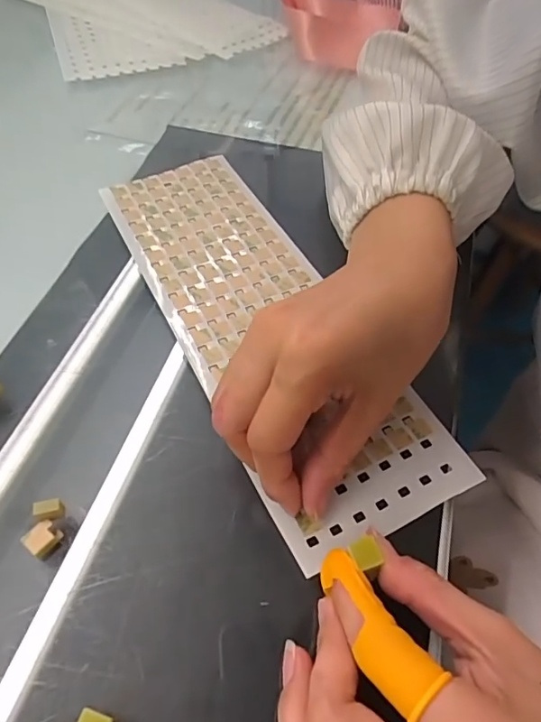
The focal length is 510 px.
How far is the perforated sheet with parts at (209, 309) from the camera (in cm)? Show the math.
Edges: (185, 163), (396, 531)
True span ≈ 24.4 cm
Span in pixels = √((396 − 185)² + (531 − 163)²) = 424 px
Distance from the camera = focal length × true span ÷ span in pixels = 510 × 24.4 ÷ 424 = 29.3 cm
